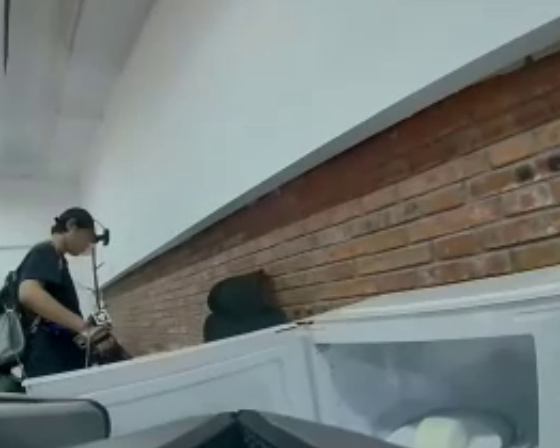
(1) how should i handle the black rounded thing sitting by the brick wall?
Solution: grip it gently but firmly around its sides and lift it slowly, since it's not clear how heavy or soft it is.
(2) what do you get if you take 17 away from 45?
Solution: 28
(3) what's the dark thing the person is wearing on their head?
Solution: a dark cap
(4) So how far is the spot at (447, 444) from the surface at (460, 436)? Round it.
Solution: I'd say 0.02 m.
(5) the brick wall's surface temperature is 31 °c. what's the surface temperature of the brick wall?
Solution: 31 °c
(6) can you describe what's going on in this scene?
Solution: a person in dark clothes stands on the left, looking down at something in their hands. there's a brick wall with a plain pale surface above it, and white surfaces and some dark objects in the foreground. the view is tilted and a bit blurry.
